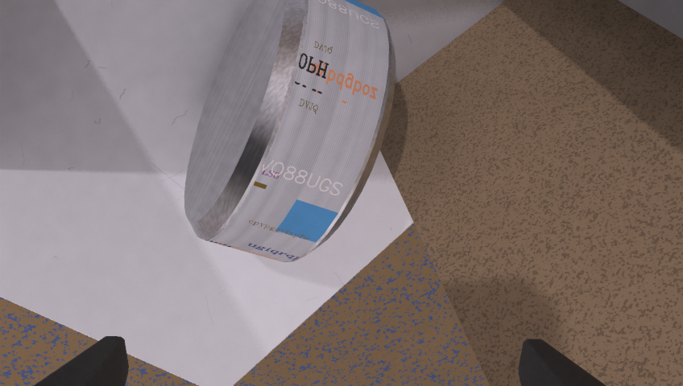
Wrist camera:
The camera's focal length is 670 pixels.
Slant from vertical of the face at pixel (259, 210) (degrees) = 80
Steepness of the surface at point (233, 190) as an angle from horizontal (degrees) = 46
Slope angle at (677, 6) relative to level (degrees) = 90
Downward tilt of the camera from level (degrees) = 55
